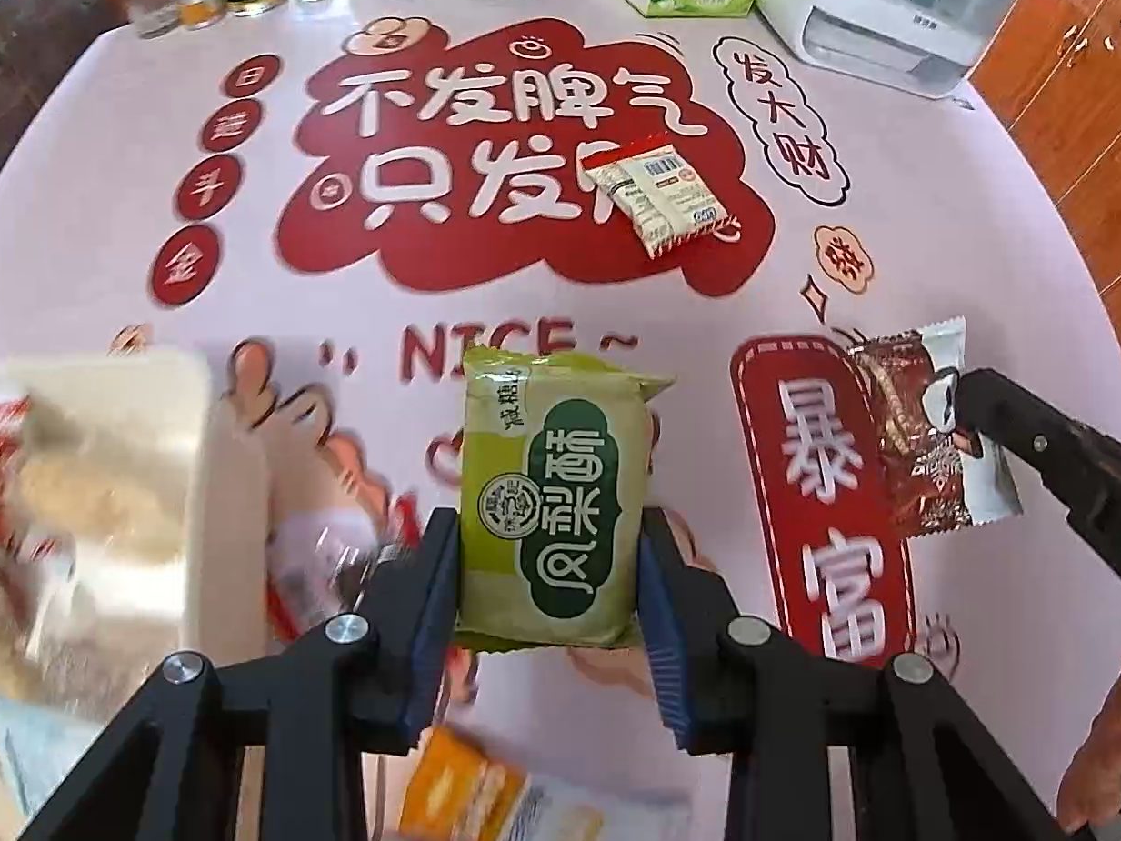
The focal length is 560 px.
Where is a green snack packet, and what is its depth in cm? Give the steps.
Location: (556, 496)
Edge pixels: (460, 496), (643, 506)
Span in the image = √((643 - 460)² + (506 - 496)²) = 183 px
Real span ≈ 3.6 cm
Distance = focal length × real span / span in the image = 560 × 3.6 / 183 = 11.0 cm
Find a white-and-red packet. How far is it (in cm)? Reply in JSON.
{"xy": [661, 192], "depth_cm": 32.6}
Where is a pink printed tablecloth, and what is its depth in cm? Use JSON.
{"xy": [88, 205], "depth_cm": 31.7}
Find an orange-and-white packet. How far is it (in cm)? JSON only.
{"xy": [534, 815], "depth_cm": 18.5}
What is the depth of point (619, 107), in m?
0.38
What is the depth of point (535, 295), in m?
0.31
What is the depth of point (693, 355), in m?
0.30
